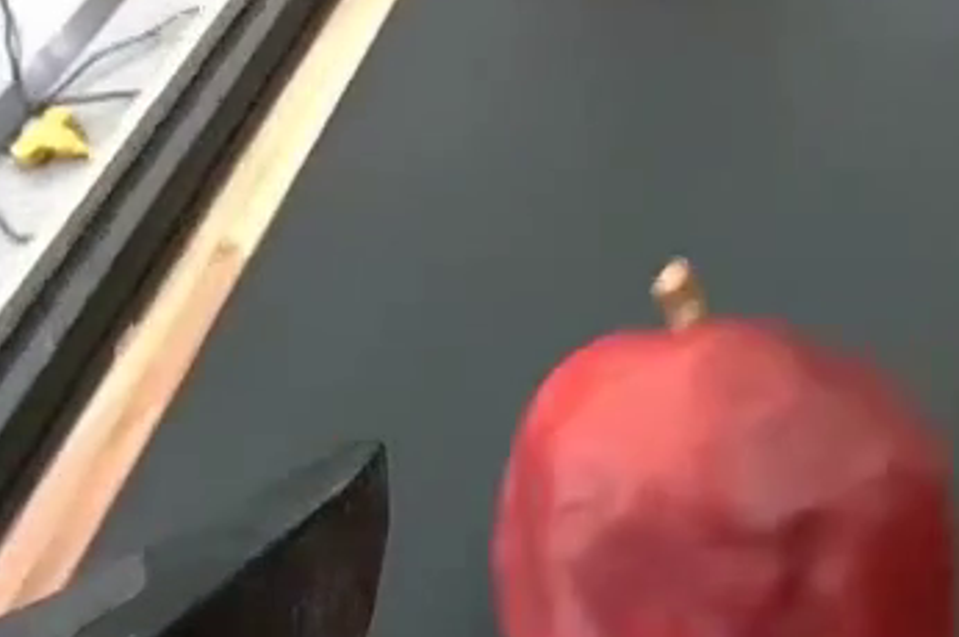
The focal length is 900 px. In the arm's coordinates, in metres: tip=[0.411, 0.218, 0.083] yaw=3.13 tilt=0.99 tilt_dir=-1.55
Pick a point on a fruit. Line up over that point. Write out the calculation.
Fruit: pixel (724, 549)
Where the gripper would land: (688, 490)
Gap right in the image ≈ 0.004 m
Gap up in the image ≈ -0.008 m
Image right, in the arm's axes = (cos(yaw), sin(yaw)) = (cos(3.13), sin(3.13)) = (-1.000, 0.012)
Image up, in the arm's axes = (-sin(yaw), cos(yaw)) = (-0.012, -1.000)
Move = gap right · image right + gap up · image up = 0.004 · (-1.000, 0.012) + (-0.008) · (-0.012, -1.000) = (-0.004, 0.008) m
New position = tip + move = (0.411, 0.218) + (-0.004, 0.008) = (0.407, 0.226) m
Length of the move = √((-0.004)² + 0.008²) = 0.009 m
Already lined up (within 0.02 m)? 0.009 < 0.02, so yes
